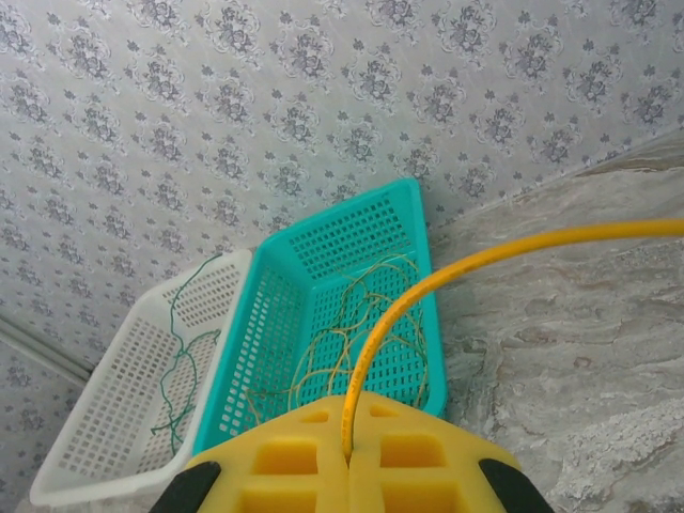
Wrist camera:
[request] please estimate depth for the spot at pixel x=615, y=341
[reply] 0.38 m
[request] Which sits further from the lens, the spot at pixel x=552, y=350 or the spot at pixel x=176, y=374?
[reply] the spot at pixel x=176, y=374
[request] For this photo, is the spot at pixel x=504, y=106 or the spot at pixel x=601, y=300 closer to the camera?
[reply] the spot at pixel x=601, y=300
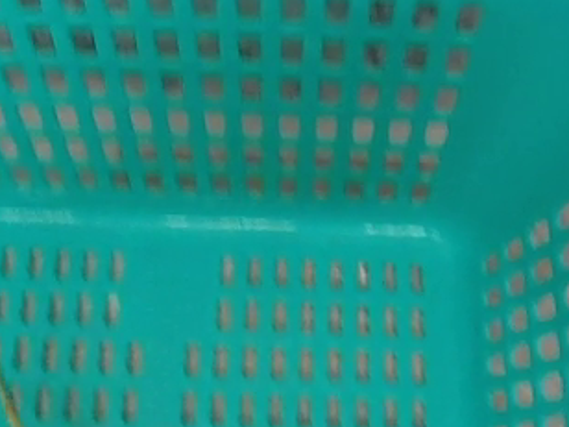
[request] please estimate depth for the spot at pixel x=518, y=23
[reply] 0.17 m
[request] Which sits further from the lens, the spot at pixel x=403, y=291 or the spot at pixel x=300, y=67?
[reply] the spot at pixel x=403, y=291
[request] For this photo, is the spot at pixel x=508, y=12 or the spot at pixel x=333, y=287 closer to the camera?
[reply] the spot at pixel x=508, y=12
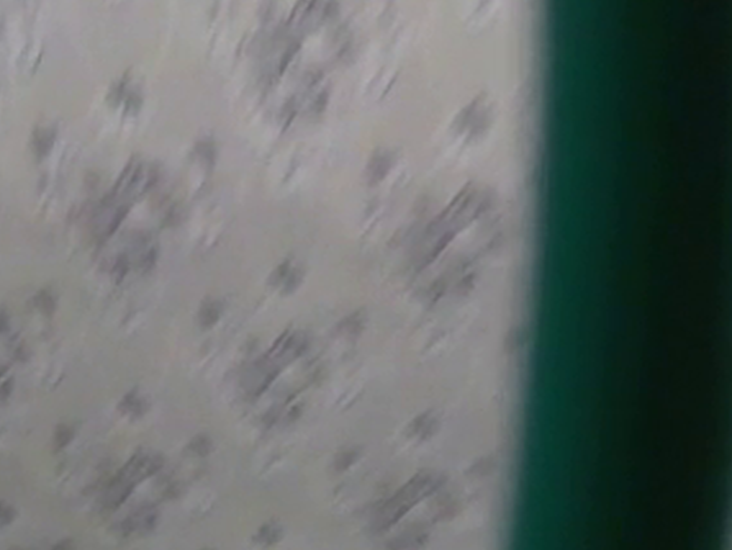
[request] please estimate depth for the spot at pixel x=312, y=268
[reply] 0.37 m
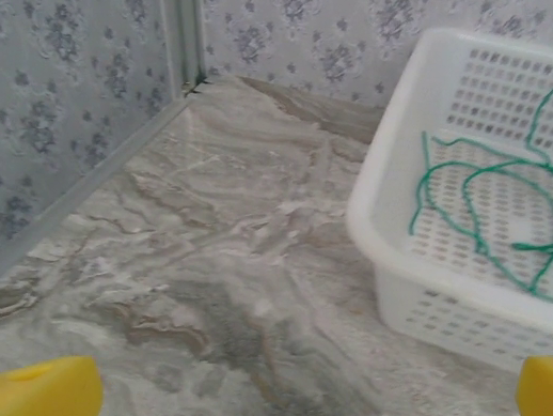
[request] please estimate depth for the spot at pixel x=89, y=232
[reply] 0.34 m
